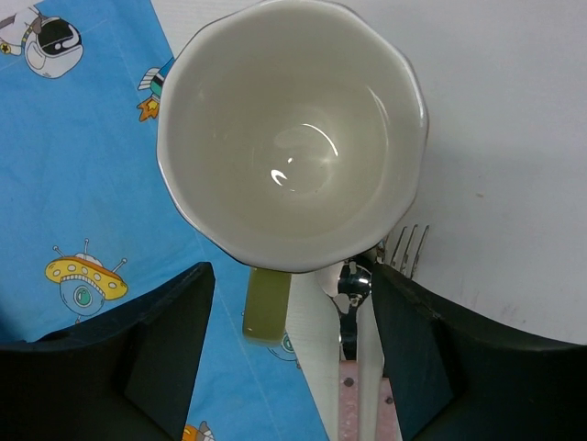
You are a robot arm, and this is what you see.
**If this photo were flipped upside down, would the light green handle near column 268, row 294 appear below the cream-lined cup near column 248, row 174?
[A] no
[B] yes**
[A]

**Would turning the camera right swing it toward or away from the blue cartoon-print placemat near column 94, row 234?
[A] away from
[B] toward**
[A]

